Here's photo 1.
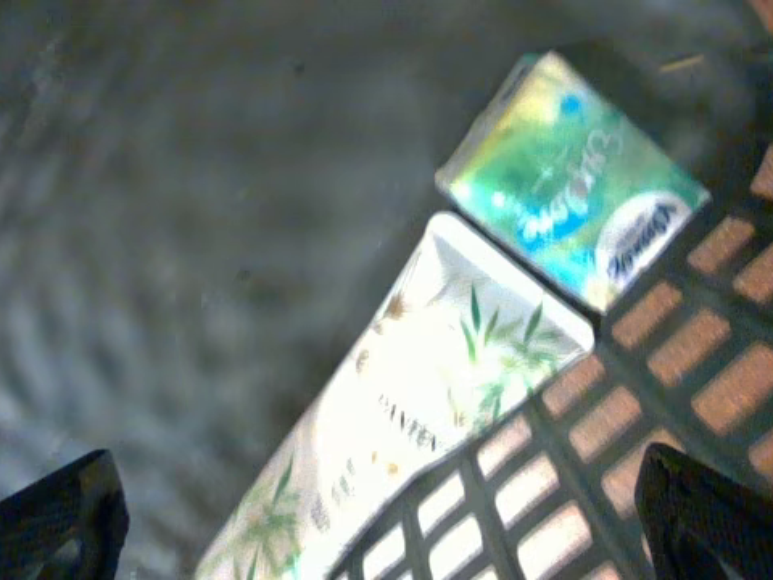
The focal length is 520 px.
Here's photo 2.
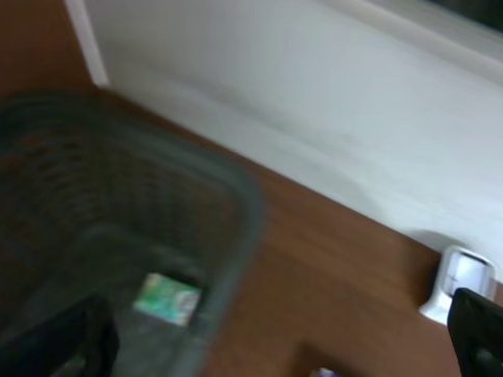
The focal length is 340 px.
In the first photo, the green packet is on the right.
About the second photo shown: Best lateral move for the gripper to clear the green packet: right.
